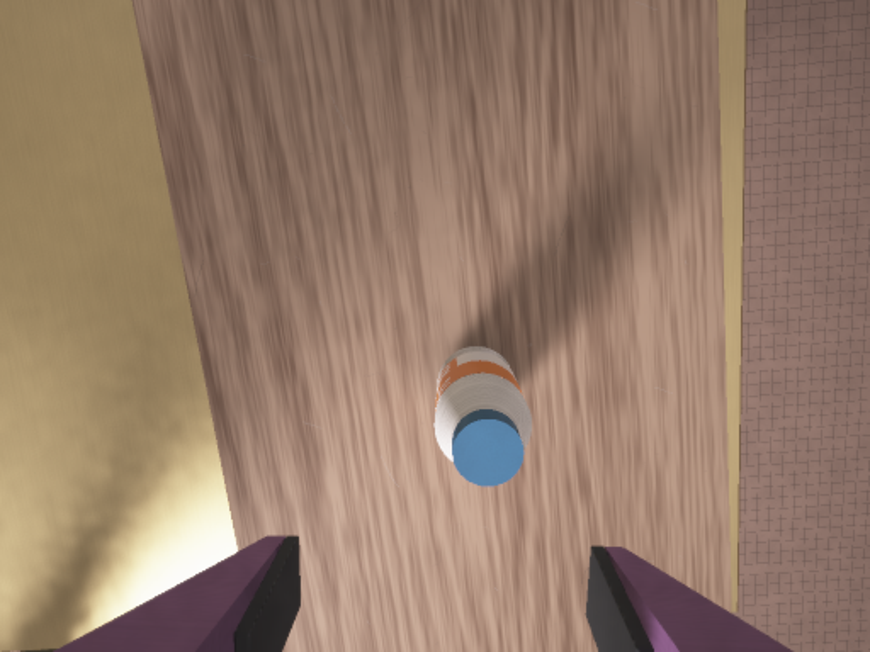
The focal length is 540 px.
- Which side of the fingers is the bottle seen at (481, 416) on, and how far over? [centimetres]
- 1.4 centimetres to the right
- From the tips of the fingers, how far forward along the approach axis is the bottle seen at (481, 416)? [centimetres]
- About 12.7 centimetres
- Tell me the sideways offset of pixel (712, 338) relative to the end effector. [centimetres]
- 15.7 centimetres to the right
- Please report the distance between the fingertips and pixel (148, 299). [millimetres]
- About 293 millimetres
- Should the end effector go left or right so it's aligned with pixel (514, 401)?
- Right
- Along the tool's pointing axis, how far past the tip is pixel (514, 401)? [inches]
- About 5.9 inches
